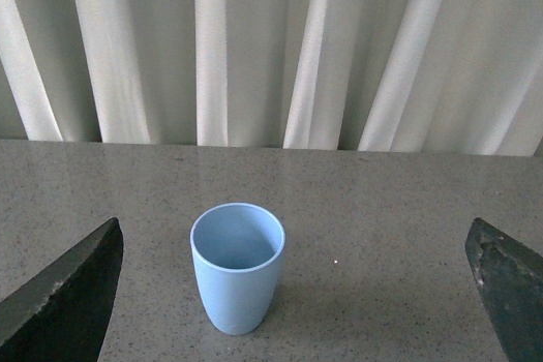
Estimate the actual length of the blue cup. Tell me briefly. About 11.9 cm.
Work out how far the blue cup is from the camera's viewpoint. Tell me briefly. Somewhere near 39.1 cm.
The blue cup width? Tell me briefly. About 6.9 cm.
